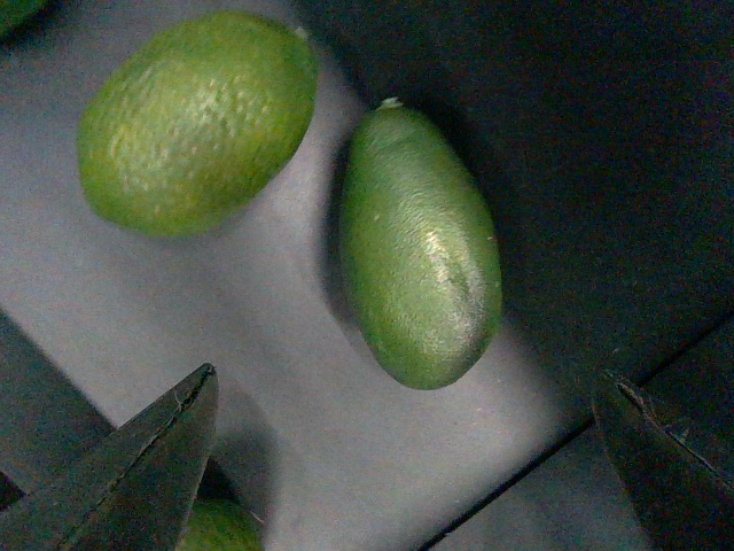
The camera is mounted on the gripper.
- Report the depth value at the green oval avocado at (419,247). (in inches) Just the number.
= 5.4
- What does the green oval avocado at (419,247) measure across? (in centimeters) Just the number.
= 5.1
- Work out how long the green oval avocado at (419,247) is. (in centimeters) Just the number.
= 9.8
